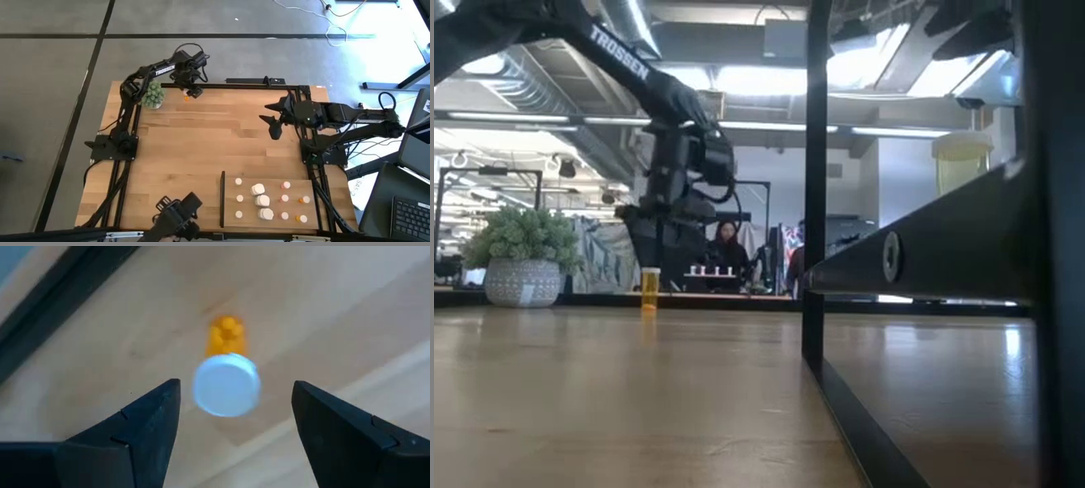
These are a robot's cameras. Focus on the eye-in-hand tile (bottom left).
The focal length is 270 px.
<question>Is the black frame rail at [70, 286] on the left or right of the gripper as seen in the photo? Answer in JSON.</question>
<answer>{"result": "left"}</answer>
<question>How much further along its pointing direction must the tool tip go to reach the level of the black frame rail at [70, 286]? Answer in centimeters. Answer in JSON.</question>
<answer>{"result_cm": 5.8}</answer>
